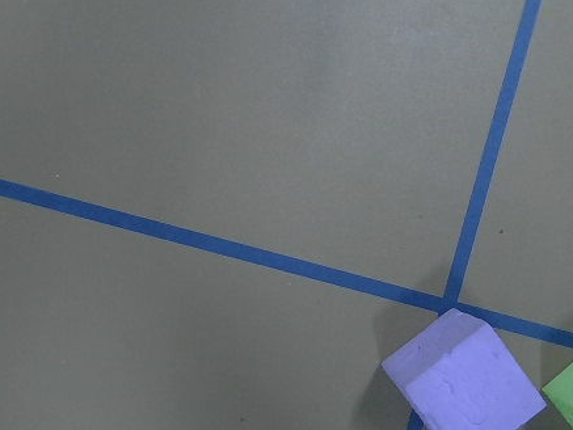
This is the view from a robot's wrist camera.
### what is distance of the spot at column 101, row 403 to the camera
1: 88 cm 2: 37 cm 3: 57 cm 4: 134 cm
2

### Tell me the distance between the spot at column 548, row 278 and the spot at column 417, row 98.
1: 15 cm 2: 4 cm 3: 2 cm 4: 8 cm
1

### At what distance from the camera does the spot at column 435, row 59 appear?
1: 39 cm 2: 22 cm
1

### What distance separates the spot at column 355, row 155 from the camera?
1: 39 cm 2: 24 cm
1

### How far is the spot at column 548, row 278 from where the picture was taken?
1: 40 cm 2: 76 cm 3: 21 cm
1

